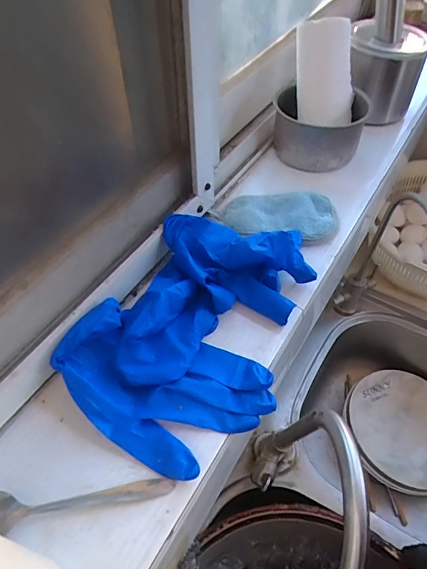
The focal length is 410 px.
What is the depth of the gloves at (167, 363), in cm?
32.0
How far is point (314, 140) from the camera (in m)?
0.447
